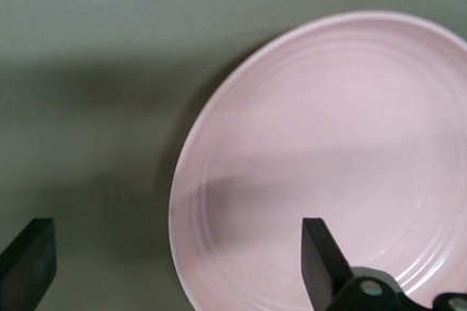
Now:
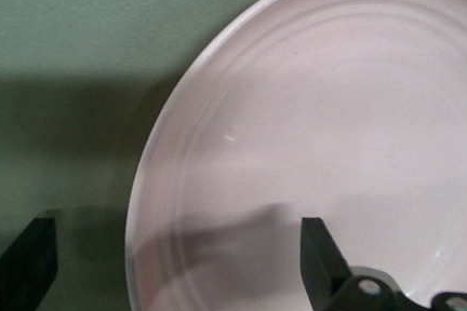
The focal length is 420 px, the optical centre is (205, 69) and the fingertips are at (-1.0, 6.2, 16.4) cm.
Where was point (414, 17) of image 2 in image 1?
[380, 49]
